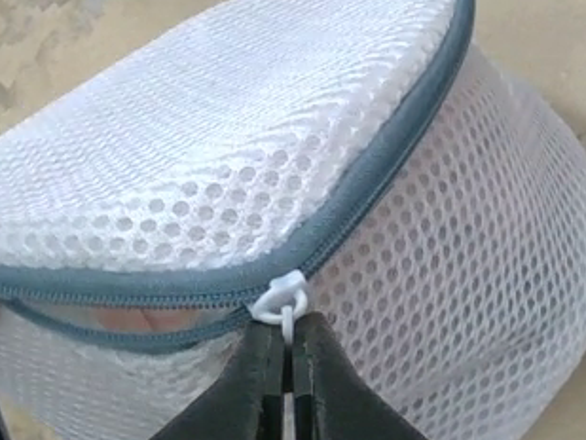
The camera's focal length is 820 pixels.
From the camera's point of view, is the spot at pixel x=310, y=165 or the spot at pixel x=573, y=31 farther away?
Probably the spot at pixel x=573, y=31.
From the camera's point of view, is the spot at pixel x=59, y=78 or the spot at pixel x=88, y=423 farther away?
Probably the spot at pixel x=59, y=78.
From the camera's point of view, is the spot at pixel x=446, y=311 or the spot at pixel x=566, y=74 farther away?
Probably the spot at pixel x=566, y=74.
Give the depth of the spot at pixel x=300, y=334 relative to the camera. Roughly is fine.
Looks like 0.13 m.
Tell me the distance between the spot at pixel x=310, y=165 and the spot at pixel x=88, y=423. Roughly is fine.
Estimated: 0.07 m.
